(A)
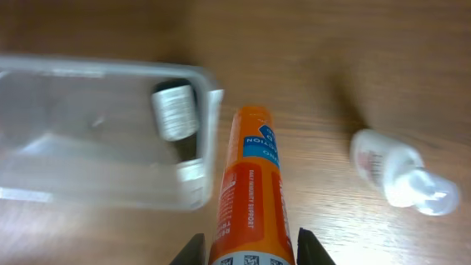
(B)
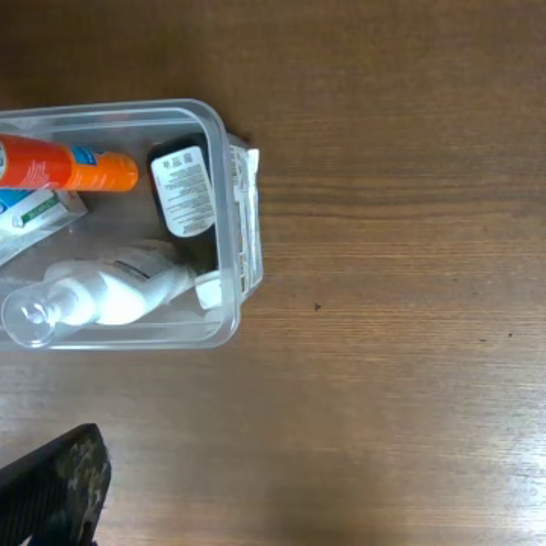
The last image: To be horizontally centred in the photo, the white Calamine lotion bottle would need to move right.
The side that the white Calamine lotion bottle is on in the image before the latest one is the right.
